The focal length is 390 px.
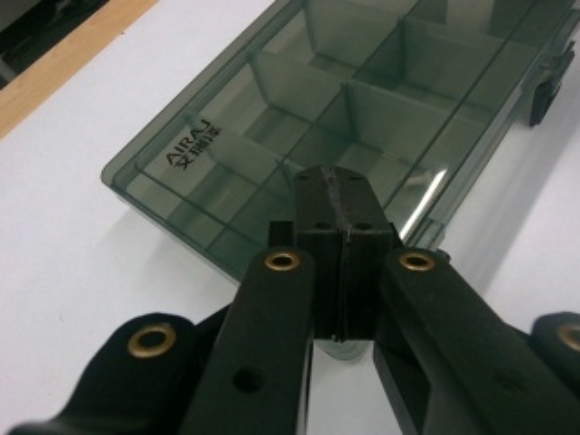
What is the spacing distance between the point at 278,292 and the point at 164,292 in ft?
0.46

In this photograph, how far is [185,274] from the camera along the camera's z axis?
0.644ft

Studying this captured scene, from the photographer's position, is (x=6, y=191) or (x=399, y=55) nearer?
(x=399, y=55)

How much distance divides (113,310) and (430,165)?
0.532 feet

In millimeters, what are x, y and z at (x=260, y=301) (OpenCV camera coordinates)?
(-5, 14, 67)

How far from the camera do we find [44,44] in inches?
63.71

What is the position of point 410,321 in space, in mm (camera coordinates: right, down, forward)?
(20, 18, 66)

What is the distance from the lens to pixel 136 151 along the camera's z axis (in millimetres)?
181

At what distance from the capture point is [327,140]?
0.603 feet

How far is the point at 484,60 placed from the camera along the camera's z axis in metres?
0.17

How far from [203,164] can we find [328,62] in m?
0.12

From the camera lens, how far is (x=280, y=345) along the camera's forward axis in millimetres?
58

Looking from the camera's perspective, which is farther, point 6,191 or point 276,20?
point 6,191

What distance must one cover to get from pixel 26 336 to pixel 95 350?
0.140ft

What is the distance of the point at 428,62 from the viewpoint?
0.20m

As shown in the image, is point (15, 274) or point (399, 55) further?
point (15, 274)

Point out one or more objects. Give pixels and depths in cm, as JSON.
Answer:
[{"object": "lid", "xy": [370, 89], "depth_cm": 16.8}]

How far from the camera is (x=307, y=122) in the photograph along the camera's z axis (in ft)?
0.73
